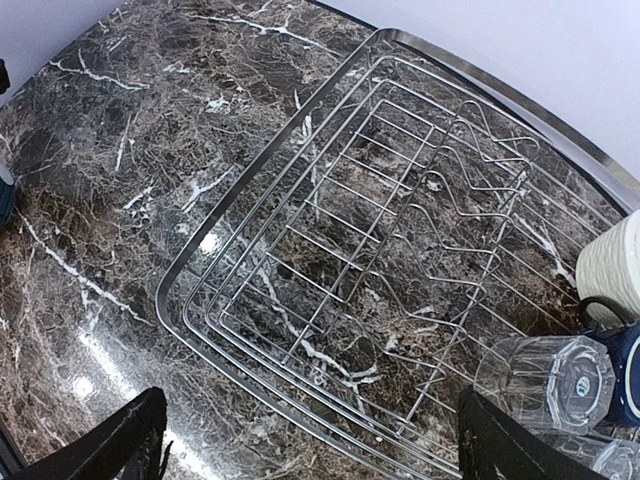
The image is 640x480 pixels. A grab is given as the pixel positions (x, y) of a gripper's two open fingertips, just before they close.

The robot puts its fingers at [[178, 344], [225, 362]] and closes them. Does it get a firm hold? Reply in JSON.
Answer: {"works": true}

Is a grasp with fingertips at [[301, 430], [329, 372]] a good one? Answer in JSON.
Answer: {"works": false, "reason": "misses"}

